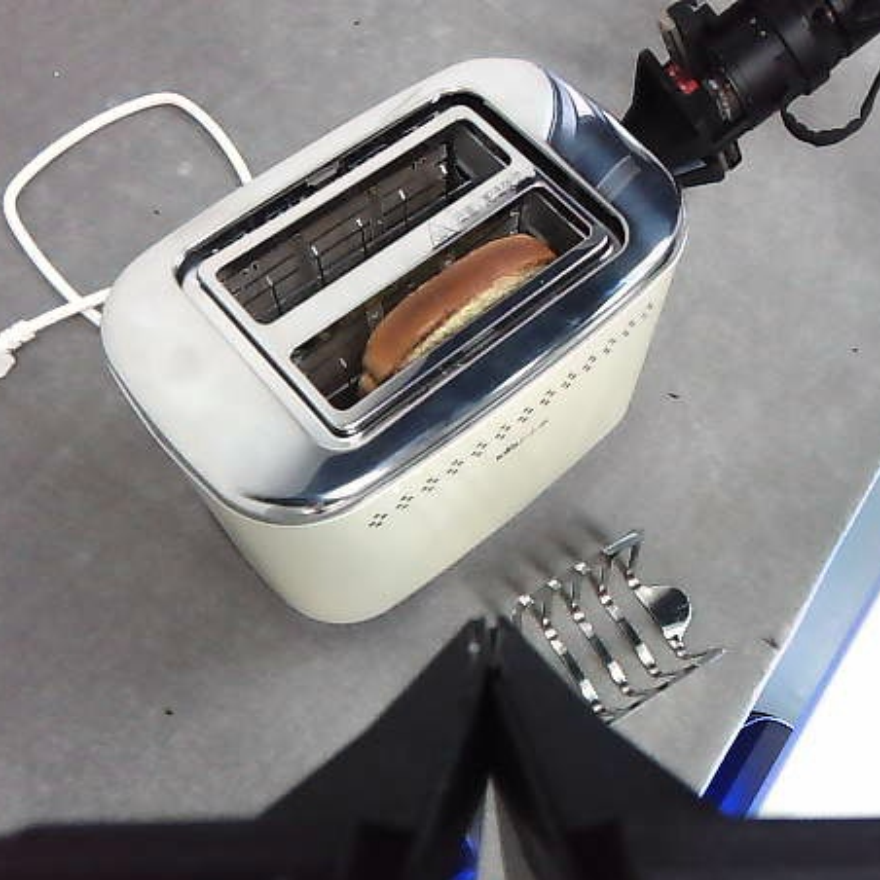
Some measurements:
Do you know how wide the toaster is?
Approx. 24.6 centimeters

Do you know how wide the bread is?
Approx. 2.3 centimeters

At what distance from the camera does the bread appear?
Approx. 35.4 centimeters

